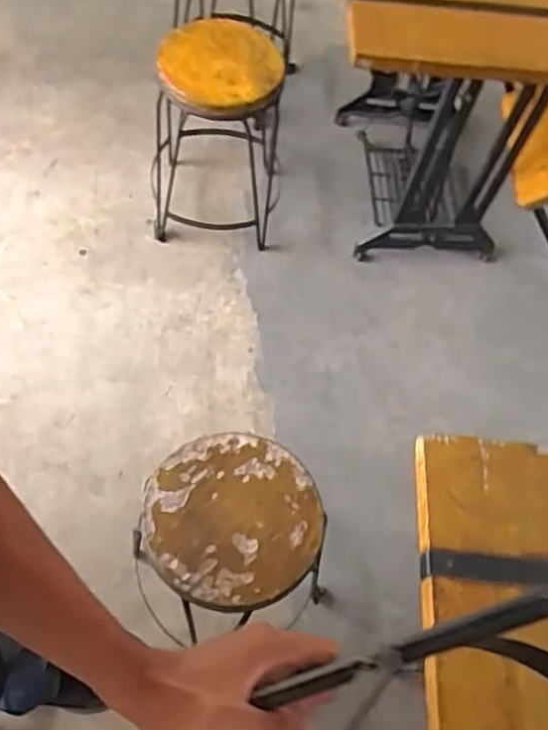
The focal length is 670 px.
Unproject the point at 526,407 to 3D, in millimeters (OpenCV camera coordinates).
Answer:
(628, 111, 1706)

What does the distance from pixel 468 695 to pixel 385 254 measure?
1373 mm

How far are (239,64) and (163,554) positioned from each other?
109.7 centimetres

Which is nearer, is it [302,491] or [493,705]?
[493,705]

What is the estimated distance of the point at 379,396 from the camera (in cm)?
167.1

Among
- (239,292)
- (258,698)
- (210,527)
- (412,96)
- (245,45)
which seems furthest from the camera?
(412,96)

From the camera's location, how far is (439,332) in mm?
1782

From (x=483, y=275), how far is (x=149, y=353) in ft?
3.066

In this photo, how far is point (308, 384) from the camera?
1.697 metres

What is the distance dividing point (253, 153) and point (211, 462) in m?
1.141

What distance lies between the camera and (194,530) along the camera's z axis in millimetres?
1034

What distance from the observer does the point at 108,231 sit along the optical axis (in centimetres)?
178.2

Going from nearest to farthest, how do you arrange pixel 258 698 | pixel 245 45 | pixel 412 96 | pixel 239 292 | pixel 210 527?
pixel 258 698
pixel 210 527
pixel 245 45
pixel 239 292
pixel 412 96

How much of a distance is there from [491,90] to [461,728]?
2048mm

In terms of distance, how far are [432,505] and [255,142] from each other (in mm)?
1393

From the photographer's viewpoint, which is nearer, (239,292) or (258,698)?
(258,698)

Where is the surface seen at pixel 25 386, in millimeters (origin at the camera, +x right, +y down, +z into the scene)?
(-607, 54, 1584)

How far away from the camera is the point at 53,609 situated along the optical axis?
1.264 feet

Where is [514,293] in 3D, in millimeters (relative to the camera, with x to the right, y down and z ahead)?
(648, -189, 1876)

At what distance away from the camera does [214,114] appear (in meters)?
1.501

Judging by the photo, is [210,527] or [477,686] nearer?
[477,686]

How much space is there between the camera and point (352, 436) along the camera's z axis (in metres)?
1.619

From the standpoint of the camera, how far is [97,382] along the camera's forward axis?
1.615 meters
